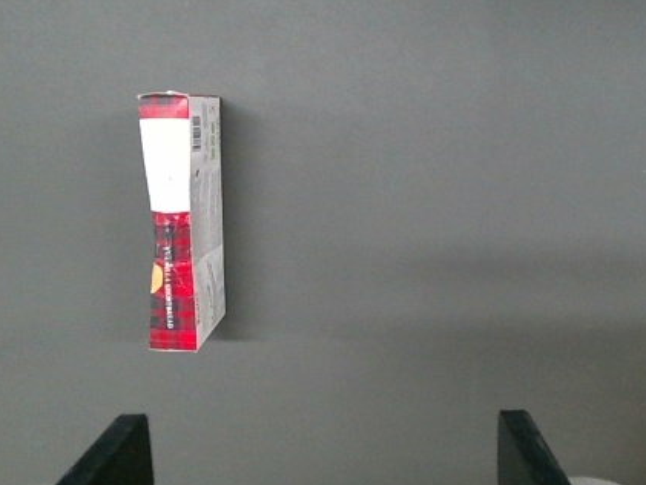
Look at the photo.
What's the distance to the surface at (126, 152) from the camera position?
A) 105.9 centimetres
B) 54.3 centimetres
B)
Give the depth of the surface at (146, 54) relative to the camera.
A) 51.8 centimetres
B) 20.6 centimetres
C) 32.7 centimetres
A)
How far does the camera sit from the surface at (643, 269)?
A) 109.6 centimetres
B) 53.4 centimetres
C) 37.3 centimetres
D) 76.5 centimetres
B)
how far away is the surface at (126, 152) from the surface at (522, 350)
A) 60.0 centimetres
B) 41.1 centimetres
B)
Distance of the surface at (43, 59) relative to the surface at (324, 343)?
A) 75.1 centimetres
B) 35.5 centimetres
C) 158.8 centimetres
B)
